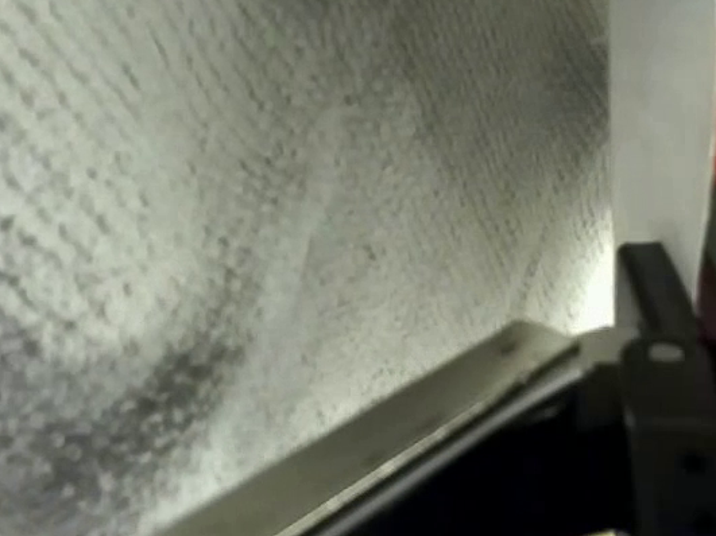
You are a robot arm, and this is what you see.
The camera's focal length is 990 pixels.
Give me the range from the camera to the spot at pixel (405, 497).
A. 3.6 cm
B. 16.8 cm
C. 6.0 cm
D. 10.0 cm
D. 10.0 cm
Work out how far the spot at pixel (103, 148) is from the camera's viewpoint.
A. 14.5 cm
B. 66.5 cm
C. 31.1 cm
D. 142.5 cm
A. 14.5 cm
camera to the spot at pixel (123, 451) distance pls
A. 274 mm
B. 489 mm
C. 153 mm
C. 153 mm
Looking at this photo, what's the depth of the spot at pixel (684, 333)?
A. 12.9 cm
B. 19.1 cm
A. 12.9 cm
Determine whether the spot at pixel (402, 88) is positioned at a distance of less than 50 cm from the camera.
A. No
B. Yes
B. Yes
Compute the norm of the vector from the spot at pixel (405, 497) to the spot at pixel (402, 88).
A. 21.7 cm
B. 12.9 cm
B. 12.9 cm
